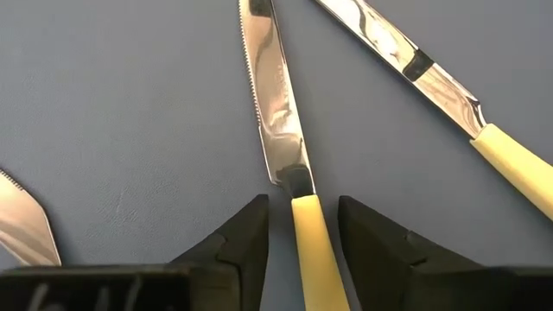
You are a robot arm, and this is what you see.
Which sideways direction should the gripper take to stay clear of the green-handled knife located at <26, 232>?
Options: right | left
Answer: right
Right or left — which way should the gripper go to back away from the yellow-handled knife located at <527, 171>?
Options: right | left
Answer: left
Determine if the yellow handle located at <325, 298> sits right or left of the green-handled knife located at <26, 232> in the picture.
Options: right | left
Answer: right
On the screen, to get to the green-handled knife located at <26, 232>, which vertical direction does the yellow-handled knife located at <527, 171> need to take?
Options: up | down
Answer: down
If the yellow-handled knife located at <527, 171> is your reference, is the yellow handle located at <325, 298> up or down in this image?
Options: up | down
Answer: down
